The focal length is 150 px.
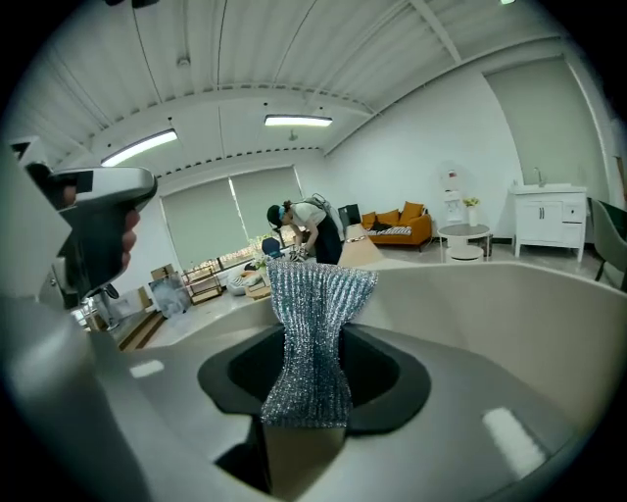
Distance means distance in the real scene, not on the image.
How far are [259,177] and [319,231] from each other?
2755mm

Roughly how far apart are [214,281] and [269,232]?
1.751 m

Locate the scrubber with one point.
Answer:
(318, 294)

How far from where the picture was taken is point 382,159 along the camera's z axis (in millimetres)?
2569

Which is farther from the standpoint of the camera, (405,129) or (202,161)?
(202,161)

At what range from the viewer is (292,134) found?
223.9cm

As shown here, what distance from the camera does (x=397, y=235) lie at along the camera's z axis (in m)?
2.344

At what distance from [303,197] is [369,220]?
181.3cm

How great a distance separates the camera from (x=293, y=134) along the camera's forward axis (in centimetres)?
225.2

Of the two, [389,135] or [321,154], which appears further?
[321,154]

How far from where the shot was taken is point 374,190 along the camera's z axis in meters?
3.058

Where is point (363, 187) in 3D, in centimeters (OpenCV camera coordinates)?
(118.8, -152.3, 326.7)

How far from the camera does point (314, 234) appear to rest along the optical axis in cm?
153.4

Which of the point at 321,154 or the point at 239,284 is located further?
the point at 321,154

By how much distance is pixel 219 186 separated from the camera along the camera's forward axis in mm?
2955

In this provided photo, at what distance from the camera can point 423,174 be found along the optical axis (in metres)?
2.031

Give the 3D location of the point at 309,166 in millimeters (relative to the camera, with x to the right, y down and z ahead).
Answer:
(-136, -2342, 3723)

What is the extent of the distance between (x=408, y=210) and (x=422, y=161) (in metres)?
0.919
